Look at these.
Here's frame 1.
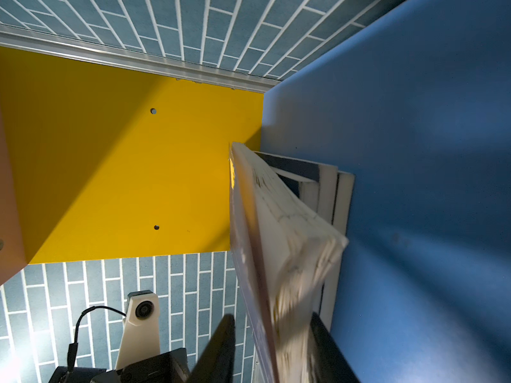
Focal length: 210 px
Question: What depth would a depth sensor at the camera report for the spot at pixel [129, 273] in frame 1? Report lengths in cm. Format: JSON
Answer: {"estimate_cm": 60}

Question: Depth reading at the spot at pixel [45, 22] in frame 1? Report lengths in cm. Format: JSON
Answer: {"estimate_cm": 42}

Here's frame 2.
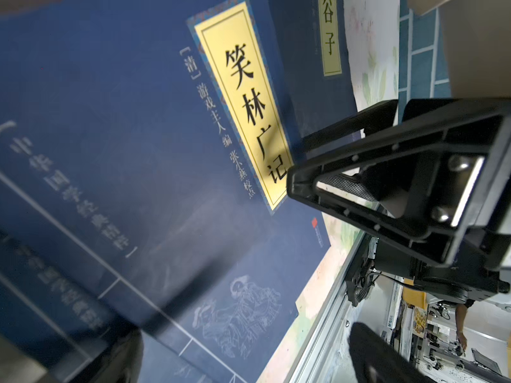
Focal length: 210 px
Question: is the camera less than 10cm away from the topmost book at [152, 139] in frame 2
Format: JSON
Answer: {"estimate": true}

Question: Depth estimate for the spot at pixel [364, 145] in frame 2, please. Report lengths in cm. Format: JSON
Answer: {"estimate_cm": 10}

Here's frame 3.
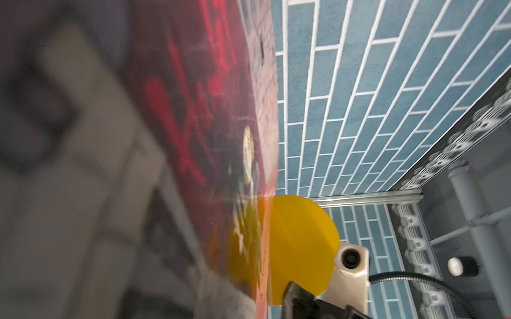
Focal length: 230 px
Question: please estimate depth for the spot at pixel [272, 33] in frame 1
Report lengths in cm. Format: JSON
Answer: {"estimate_cm": 37}

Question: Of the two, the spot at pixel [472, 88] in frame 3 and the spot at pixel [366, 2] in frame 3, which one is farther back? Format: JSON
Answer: {"estimate": "spot at pixel [472, 88] in frame 3"}

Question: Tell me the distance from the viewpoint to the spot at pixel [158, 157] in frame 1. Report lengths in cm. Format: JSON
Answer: {"estimate_cm": 26}

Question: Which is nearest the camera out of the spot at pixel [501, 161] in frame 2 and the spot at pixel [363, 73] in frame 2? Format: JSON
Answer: {"estimate": "spot at pixel [501, 161] in frame 2"}

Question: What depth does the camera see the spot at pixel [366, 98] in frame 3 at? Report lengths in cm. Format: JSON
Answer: {"estimate_cm": 42}

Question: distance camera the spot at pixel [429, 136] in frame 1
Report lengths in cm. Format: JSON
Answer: {"estimate_cm": 8}

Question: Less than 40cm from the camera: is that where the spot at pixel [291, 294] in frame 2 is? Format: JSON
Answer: {"estimate": true}

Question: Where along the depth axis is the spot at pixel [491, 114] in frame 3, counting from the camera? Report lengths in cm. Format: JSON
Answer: {"estimate_cm": 47}

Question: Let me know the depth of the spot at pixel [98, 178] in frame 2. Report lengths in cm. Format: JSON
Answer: {"estimate_cm": 7}

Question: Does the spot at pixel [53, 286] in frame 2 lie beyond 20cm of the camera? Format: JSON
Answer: {"estimate": false}

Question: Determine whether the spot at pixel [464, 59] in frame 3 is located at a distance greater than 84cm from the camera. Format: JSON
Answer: {"estimate": false}

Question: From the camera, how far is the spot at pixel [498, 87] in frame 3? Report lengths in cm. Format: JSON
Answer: {"estimate_cm": 41}

